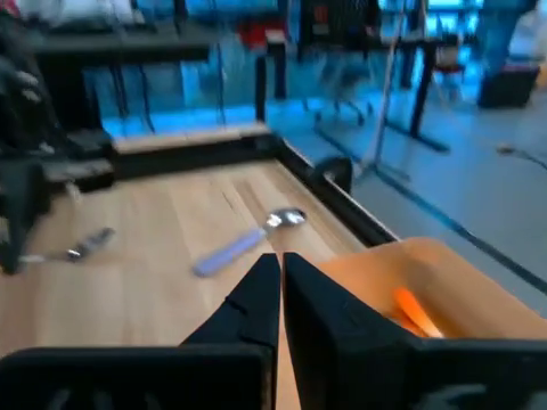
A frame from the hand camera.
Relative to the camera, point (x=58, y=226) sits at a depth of forty-two centimetres.
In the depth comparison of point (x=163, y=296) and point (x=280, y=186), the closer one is point (x=163, y=296).
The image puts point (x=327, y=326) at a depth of six centimetres.
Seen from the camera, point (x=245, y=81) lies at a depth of three hundred forty-two centimetres.
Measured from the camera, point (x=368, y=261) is twenty-nine centimetres away.
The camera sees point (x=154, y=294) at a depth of thirty-three centimetres.
